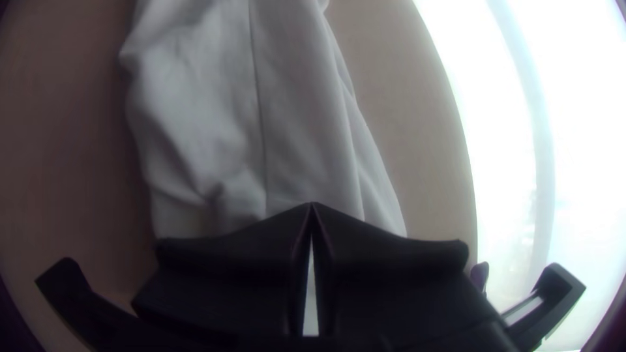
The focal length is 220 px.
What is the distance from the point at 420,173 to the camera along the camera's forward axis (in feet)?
0.777

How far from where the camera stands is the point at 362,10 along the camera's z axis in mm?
231

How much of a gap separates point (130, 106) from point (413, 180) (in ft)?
0.856

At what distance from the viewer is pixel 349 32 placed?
21.1 cm

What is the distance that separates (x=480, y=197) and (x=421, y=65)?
0.955 feet

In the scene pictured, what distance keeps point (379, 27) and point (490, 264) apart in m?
0.612

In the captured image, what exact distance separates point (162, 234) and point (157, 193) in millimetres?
26

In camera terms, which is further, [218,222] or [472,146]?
[472,146]

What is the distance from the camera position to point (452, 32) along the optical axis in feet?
1.291

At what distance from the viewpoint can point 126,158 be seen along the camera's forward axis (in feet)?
0.337

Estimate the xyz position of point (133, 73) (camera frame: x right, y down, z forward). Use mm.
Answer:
(-108, -46, 96)

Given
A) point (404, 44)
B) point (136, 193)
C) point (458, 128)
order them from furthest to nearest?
point (458, 128) → point (404, 44) → point (136, 193)

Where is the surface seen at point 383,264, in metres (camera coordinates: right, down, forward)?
(0.013, 0.021, 0.036)

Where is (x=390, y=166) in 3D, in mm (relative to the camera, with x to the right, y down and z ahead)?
(75, 17, 211)

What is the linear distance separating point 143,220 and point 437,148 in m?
0.317

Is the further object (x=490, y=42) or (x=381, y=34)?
(x=490, y=42)

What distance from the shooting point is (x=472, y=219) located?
317mm

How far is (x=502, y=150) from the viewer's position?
37.1cm

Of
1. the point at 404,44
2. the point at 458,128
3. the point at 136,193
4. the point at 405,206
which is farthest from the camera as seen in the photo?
the point at 458,128

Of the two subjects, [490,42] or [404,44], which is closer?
[404,44]

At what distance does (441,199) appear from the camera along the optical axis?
0.850 ft

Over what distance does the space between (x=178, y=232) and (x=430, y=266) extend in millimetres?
124

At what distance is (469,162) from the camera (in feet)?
1.070
